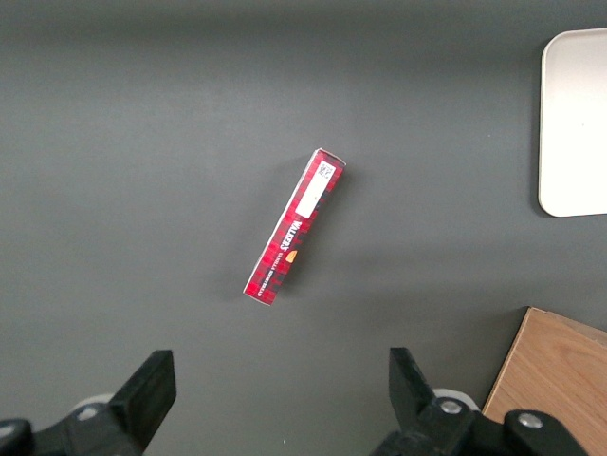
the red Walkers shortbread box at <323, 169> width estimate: 4.1 centimetres
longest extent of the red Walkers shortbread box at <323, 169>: 22.8 centimetres
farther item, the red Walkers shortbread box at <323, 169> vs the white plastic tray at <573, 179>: the white plastic tray
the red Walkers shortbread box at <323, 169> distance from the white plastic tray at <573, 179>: 38.9 centimetres
